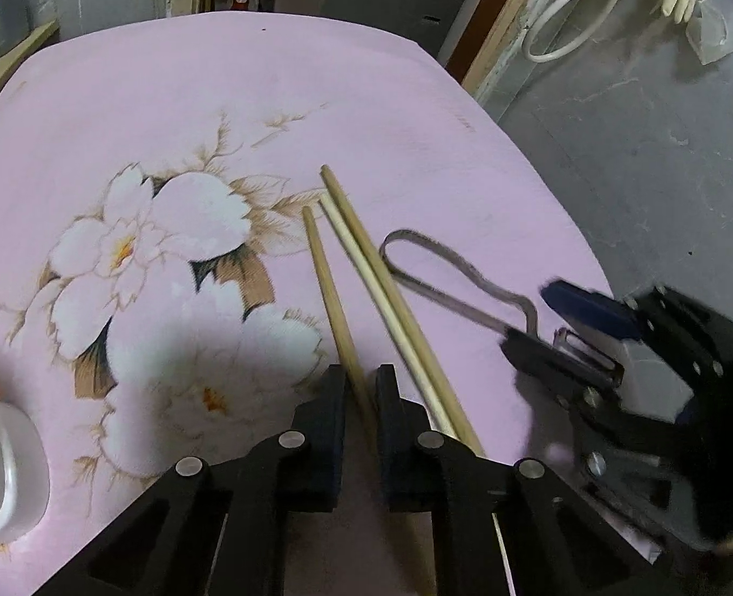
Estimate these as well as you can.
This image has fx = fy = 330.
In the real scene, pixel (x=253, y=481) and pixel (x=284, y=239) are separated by 101 mm, point to point.
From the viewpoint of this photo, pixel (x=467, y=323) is 146 mm away.
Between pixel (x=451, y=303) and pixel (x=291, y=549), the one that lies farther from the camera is pixel (x=451, y=303).
